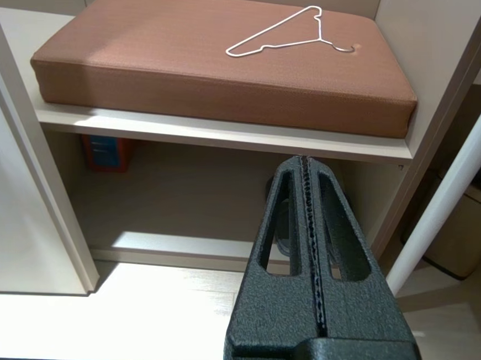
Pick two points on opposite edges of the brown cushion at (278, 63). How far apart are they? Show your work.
Real size ≈ 65.8 cm
Opposite edges: (48, 40), (404, 76)
Size in pixels = √((404 − 48)² + (76 − 40)²) = 358 px
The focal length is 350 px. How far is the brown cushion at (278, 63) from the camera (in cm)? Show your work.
Depth = focal length × real size / size in pixels = 350 × 65.8 / 358 = 64.3 cm
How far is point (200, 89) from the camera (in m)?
0.617
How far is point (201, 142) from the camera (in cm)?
63.2
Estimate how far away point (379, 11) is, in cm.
90.7
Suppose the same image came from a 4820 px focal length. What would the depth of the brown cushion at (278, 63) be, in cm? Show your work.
Depth = focal length × real size / size in pixels = 4820 × 65.8 / 358 = 885.9 cm
